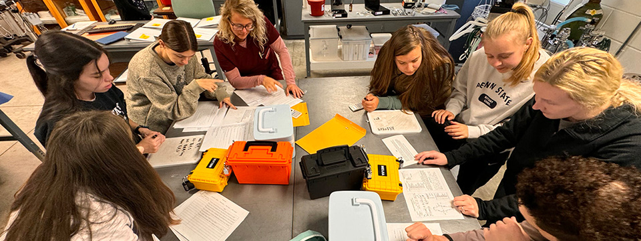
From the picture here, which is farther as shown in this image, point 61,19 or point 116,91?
point 61,19

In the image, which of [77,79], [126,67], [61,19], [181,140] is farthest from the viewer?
[61,19]

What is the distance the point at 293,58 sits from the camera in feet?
11.8

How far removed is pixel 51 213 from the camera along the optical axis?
1.78 ft

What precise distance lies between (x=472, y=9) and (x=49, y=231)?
3.96 meters

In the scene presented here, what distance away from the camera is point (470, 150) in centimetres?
115

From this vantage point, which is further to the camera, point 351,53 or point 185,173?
point 351,53

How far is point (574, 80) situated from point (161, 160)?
153 cm

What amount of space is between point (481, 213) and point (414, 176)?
252mm

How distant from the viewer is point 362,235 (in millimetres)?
694

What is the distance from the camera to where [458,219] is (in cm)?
89

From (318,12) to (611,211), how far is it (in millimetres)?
2450

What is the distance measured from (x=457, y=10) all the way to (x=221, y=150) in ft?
11.1

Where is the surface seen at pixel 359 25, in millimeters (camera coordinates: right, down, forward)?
(444, -1082, 2863)

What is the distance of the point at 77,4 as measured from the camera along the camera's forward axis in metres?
3.87

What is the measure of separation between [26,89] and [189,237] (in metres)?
3.83

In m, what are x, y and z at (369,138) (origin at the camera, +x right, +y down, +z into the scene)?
(0.24, 0.09, 1.24)

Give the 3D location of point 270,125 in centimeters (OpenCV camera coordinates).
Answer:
(-21, 2, 105)

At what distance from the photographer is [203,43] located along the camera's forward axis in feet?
7.37

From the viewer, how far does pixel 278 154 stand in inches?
35.4

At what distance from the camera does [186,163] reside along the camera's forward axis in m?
1.09

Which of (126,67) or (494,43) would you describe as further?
(126,67)

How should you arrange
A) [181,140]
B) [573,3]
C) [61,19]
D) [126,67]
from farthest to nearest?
[61,19], [126,67], [573,3], [181,140]
